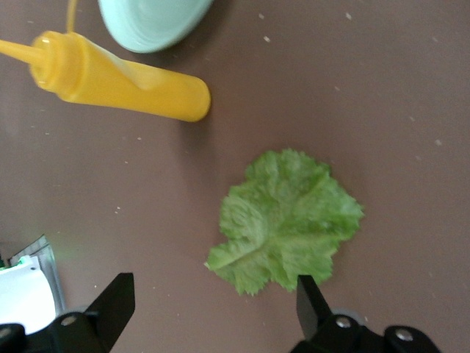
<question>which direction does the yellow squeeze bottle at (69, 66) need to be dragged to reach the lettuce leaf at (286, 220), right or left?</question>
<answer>right</answer>
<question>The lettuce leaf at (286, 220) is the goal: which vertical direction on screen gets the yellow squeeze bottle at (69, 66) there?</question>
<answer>down</answer>
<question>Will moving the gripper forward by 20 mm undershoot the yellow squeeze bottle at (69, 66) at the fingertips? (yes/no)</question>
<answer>yes</answer>
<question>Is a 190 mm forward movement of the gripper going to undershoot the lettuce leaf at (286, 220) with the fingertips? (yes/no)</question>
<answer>no</answer>
